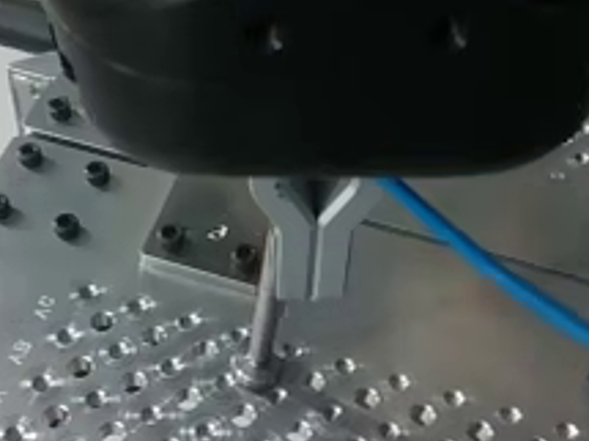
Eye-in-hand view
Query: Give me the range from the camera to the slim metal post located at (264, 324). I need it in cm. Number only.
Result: 27.3
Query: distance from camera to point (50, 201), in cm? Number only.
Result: 33.8
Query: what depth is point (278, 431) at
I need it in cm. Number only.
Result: 28.7
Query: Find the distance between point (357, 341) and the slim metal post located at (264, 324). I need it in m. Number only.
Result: 0.054
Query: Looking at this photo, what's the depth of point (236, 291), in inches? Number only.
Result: 12.6
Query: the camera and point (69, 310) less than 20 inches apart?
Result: Yes
